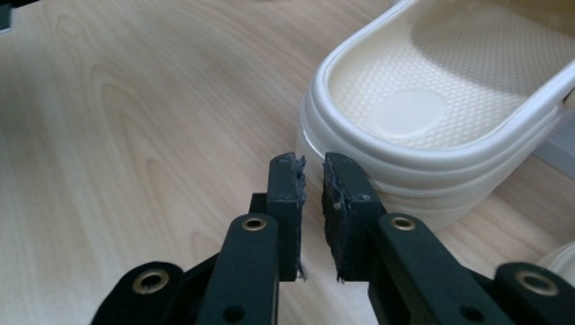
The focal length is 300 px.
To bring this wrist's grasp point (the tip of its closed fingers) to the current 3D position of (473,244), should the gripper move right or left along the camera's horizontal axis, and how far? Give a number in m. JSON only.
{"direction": "right", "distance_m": 0.082}

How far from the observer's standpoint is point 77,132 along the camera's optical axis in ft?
0.646

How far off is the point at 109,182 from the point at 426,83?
0.576 ft

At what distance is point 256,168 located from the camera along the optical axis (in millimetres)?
172

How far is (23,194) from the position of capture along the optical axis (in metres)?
0.173

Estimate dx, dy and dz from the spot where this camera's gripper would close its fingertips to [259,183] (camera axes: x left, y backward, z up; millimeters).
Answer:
(24, -55, -5)

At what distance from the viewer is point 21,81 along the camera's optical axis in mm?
230

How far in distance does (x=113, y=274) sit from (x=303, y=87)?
0.520 feet

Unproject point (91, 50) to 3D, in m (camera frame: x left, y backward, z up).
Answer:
(0.165, -0.247, 0.094)

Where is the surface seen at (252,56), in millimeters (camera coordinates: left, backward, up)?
(27, -231, 83)

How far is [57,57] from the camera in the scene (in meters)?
0.244

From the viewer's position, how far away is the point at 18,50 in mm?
252

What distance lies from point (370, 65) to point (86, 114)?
0.640ft

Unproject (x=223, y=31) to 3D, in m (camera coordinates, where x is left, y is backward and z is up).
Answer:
(0.055, -0.251, 0.112)

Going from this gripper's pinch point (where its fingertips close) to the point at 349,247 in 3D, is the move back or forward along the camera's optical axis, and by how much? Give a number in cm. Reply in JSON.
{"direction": "back", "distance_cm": 4.0}

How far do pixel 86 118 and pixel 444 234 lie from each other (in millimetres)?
234

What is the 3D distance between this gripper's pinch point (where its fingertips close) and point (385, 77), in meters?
0.051

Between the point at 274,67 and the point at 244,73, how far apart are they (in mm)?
23

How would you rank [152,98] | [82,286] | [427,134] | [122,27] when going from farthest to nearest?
[122,27] > [152,98] > [82,286] > [427,134]

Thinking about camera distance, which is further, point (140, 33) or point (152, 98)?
point (140, 33)

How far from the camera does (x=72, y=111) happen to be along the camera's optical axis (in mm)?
208

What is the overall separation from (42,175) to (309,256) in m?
0.169

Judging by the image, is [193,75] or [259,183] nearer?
[259,183]

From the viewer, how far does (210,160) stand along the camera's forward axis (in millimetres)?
178

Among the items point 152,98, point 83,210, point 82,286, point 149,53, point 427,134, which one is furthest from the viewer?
point 149,53

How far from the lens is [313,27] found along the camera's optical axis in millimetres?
247

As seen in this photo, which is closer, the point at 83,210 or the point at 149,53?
the point at 83,210
